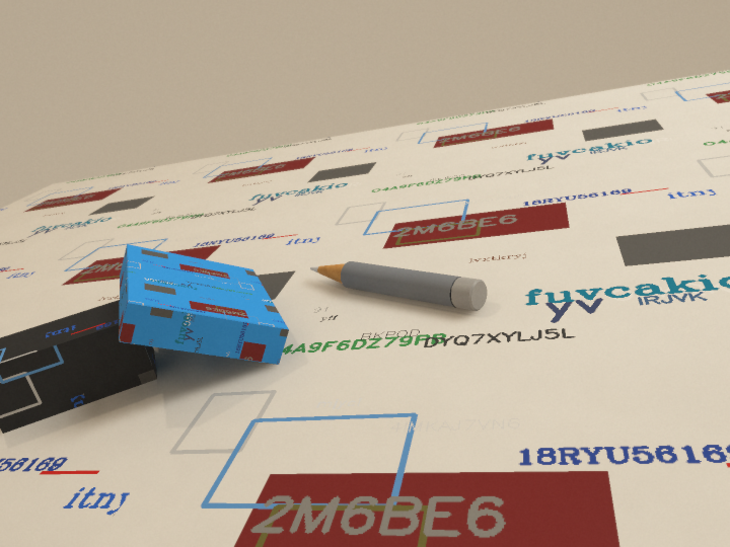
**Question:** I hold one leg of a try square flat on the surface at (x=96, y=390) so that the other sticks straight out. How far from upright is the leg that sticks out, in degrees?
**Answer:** 90°

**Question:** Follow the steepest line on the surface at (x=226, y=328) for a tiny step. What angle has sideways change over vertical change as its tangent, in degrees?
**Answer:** 0°

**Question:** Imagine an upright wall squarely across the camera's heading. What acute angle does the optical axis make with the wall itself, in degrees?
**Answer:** 67°

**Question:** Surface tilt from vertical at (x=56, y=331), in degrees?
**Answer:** 90°

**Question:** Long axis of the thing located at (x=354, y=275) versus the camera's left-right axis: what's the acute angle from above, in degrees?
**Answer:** 41°

